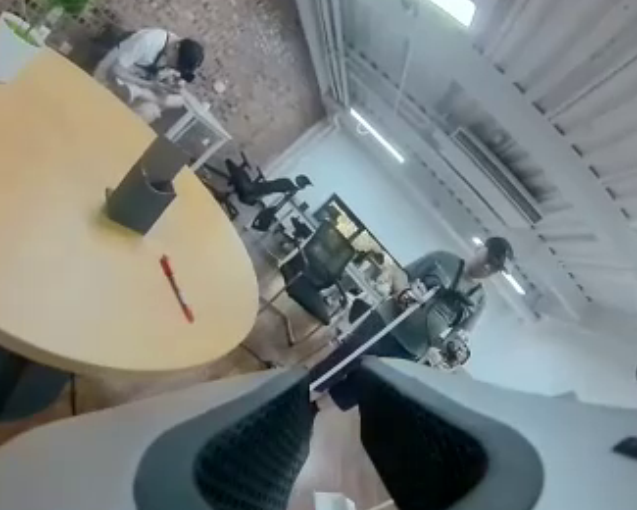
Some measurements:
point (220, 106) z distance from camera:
3.37 m.
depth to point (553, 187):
2.51 m.
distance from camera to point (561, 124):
1.84 m.
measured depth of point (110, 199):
0.46 m.
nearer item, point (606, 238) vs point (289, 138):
Point (606, 238).
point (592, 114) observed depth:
1.51 m.
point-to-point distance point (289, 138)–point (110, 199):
5.10 m.
